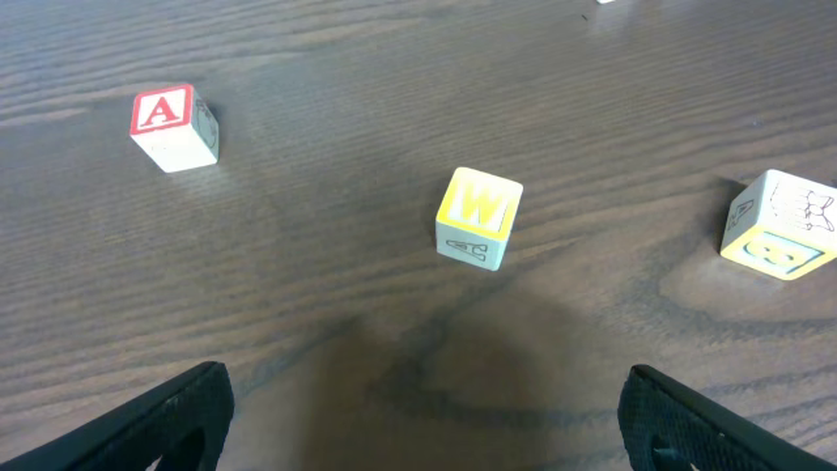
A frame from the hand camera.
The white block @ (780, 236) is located 16cm from the end effector's fingertips.
